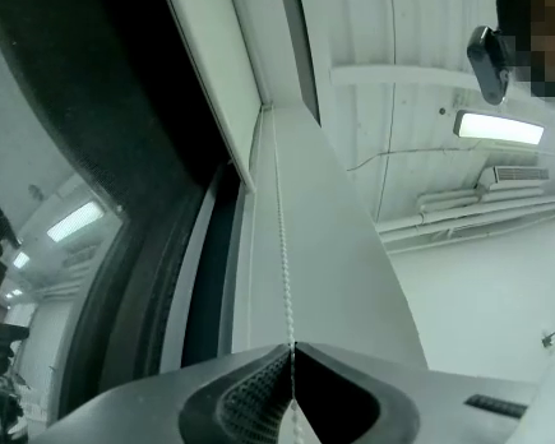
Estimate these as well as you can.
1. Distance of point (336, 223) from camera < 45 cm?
yep
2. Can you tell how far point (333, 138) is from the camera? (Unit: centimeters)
133.3 cm
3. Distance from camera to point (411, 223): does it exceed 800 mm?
yep
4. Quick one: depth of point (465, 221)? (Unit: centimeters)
150.1 cm
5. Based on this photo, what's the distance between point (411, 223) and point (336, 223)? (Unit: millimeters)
1644 mm
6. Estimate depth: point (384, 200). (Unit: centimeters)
184.0 cm
